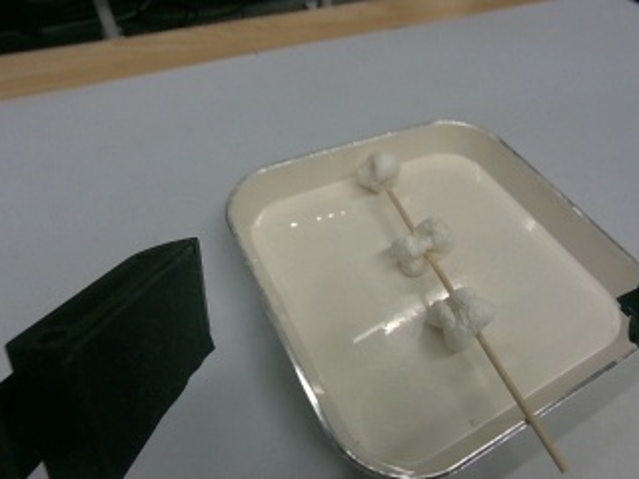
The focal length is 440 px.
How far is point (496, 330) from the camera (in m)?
0.182
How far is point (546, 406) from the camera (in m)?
0.152
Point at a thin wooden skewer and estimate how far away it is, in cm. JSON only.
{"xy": [534, 424], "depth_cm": 14.7}
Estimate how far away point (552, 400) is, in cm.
15.4
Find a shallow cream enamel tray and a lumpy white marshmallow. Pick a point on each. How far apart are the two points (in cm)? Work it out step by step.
Shallow cream enamel tray: pixel (416, 410), depth ≈ 15.7 cm
Lumpy white marshmallow: pixel (460, 314), depth ≈ 17.7 cm
Offset across the image ≈ 3.7 cm
Depth offset = 17.7 − 15.7 = 2.0 cm
Straight-line distance = √(offset across the image² + depth offset²) = √(3.7² + 2.0²) = 4.2 cm
